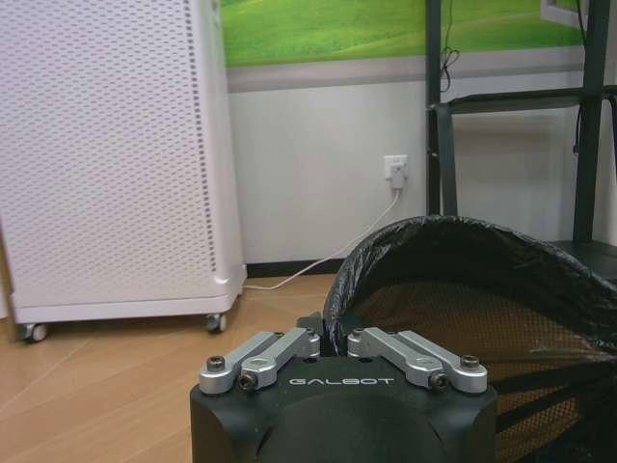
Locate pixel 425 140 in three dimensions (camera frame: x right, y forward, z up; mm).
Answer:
(421, 1373, 353)

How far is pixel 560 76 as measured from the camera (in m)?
1.333

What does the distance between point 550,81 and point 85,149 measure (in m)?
1.500

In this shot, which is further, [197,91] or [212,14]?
[212,14]

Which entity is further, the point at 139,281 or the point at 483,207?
the point at 483,207

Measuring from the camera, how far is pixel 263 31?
1.298 meters

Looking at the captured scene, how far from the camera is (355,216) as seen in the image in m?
1.425

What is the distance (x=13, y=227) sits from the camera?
36.67 inches

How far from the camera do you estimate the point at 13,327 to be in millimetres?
978

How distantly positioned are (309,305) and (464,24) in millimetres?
1092

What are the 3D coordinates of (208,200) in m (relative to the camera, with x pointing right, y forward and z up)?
(-0.246, 0.925, 0.091)

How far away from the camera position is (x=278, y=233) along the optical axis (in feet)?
4.709

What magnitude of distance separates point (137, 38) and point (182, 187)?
1.139ft

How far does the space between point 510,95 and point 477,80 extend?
13.18 inches

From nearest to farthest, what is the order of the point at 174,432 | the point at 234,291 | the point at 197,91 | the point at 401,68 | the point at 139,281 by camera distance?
the point at 174,432 < the point at 197,91 < the point at 139,281 < the point at 234,291 < the point at 401,68

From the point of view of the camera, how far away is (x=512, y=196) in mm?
1415

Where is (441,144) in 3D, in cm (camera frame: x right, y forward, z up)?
(39.2, 112.9, 27.9)

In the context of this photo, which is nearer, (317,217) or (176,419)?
(176,419)

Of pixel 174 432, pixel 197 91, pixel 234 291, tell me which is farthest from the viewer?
pixel 234 291

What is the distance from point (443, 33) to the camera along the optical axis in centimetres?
130.4

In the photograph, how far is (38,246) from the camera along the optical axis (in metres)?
0.941

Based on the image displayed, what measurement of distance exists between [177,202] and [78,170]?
0.248 m

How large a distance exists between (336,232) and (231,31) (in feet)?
2.619
